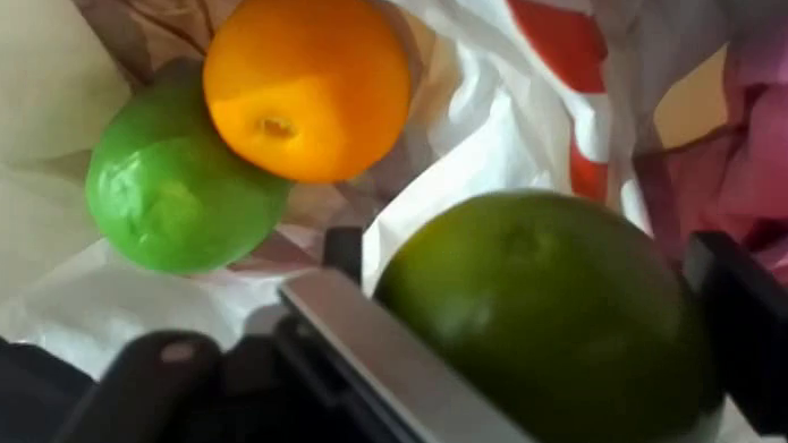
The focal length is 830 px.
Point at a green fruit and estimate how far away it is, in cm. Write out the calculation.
Location: (535, 289)
Edge pixels: (449, 211), (691, 429)
Size in pixels = √((691 - 449)² + (429 - 211)²) = 326 px
Real size ≈ 5.1 cm
Distance from the camera = focal length · real size / size in pixels = 830 · 5.1 / 326 = 13.0 cm
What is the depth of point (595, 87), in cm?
22.7
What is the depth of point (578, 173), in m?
0.243
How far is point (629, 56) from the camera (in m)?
0.246
